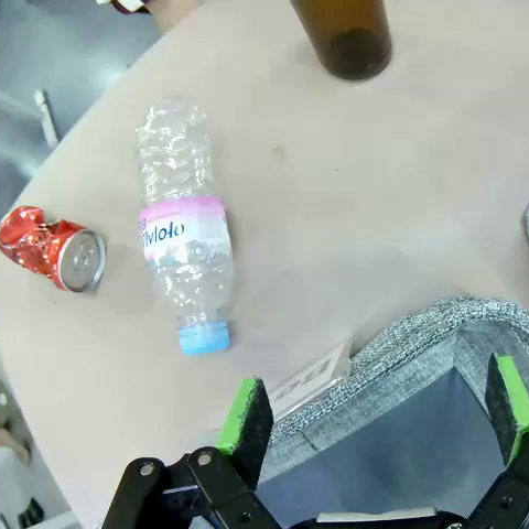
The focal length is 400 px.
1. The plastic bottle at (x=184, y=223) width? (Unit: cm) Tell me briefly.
About 5.5 cm across.
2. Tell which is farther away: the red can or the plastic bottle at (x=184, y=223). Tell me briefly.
That's the red can.
